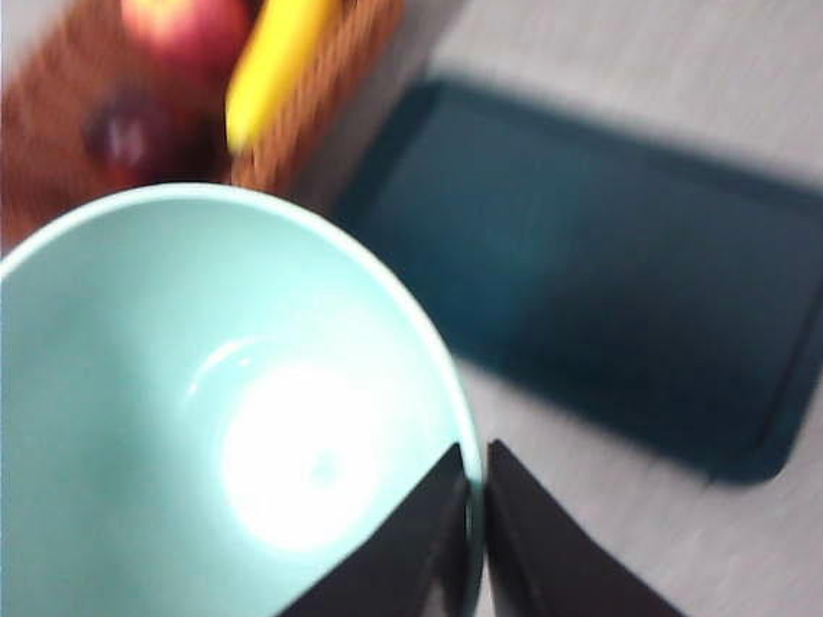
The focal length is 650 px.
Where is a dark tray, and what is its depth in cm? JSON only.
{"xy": [660, 286], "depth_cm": 33.1}
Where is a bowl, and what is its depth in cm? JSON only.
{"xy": [233, 392], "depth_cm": 17.0}
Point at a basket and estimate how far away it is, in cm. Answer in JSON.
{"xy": [84, 55], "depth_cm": 40.7}
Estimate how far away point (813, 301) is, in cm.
31.4
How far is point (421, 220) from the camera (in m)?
0.37
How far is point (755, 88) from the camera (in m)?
0.36
